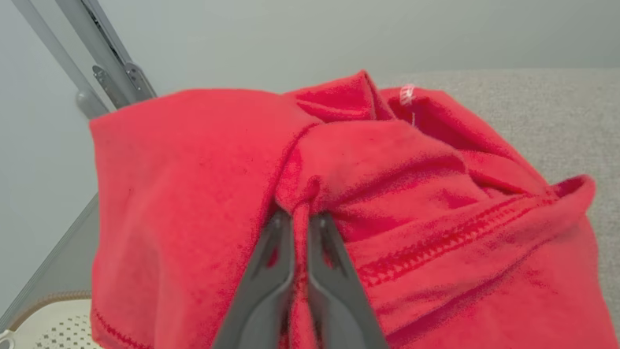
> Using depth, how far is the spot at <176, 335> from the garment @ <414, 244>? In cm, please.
6.5 centimetres
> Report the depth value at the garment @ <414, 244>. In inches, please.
4.1 inches
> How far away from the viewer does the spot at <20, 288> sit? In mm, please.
630 millimetres
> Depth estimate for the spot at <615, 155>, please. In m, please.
0.231 metres
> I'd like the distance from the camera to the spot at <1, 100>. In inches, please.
23.3 inches
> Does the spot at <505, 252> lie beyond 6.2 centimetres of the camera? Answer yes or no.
Yes
